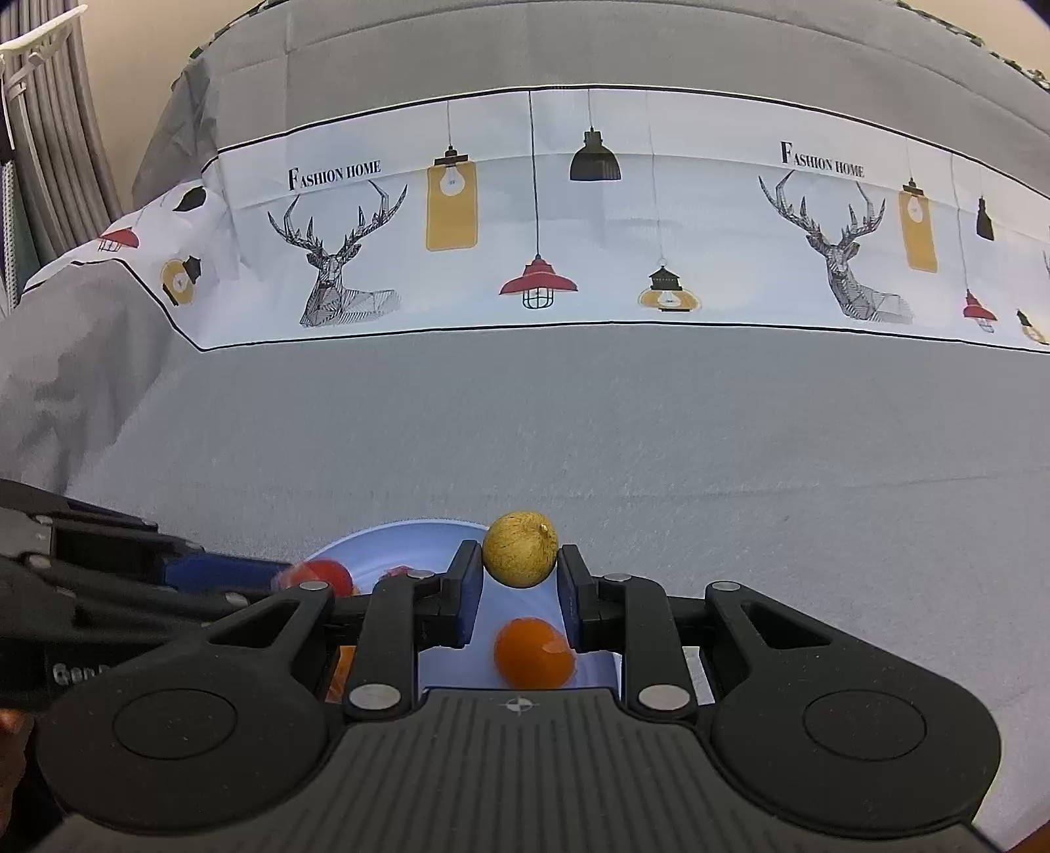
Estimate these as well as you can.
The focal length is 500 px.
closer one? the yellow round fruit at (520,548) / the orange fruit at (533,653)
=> The yellow round fruit
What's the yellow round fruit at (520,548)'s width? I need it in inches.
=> 0.8 in
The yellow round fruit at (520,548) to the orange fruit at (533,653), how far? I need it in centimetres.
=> 10.1 cm
